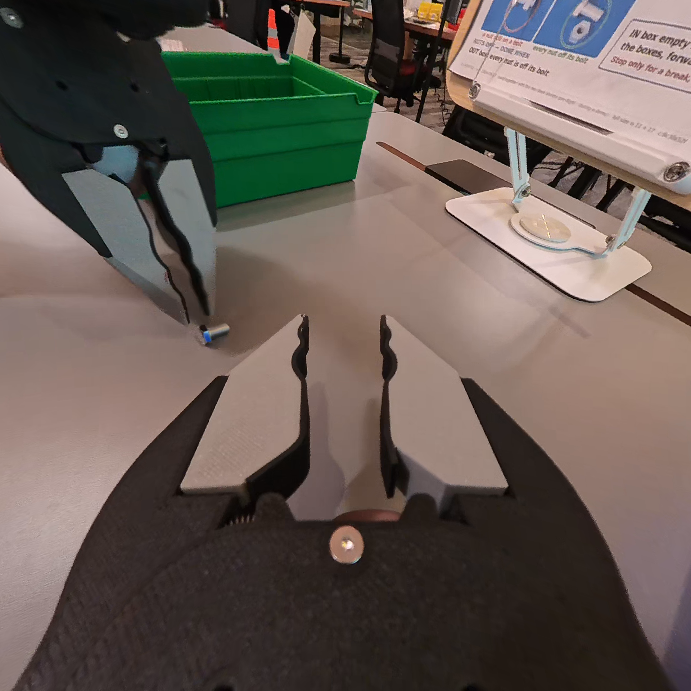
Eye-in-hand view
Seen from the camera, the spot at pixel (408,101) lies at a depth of 2473mm.
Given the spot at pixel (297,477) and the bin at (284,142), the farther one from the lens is the bin at (284,142).
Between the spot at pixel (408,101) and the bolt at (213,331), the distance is 3126mm.
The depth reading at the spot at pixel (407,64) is 2277mm.
